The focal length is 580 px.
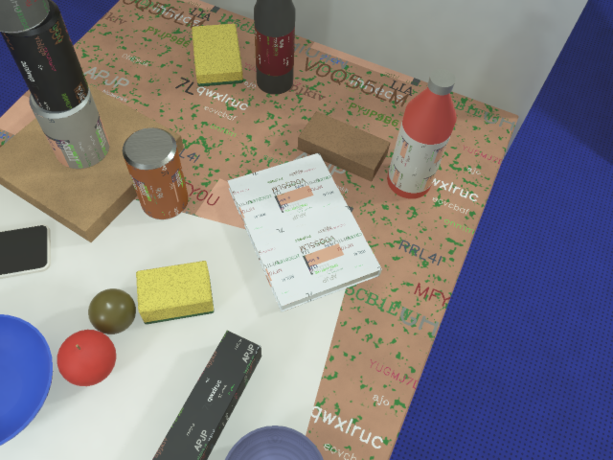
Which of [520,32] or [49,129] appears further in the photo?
[520,32]

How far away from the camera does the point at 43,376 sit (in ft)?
2.205

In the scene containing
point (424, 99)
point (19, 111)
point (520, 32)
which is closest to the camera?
point (424, 99)

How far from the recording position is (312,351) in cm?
72.0

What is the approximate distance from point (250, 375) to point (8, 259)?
1.159ft

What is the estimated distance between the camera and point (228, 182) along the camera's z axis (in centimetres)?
82.2

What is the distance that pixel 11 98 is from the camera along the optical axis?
6.703ft

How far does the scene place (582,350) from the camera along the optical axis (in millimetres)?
1651

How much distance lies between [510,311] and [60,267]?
1324mm

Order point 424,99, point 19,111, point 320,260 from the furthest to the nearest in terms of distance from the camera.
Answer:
point 19,111
point 320,260
point 424,99

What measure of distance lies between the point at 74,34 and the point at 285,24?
1694 mm

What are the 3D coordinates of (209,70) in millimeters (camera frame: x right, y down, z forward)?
(-153, -251, 921)

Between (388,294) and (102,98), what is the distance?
0.513m

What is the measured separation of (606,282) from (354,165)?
1271 millimetres

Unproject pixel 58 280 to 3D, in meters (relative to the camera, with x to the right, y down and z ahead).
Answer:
(-0.319, 0.065, 0.754)

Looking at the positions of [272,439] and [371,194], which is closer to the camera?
[272,439]

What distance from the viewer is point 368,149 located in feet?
2.791

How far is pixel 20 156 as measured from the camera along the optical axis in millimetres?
815

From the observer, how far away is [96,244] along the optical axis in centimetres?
78.3

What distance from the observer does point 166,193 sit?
0.755m

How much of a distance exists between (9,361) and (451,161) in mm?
656

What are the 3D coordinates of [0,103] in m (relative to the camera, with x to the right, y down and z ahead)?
(-1.062, -0.441, 2.030)
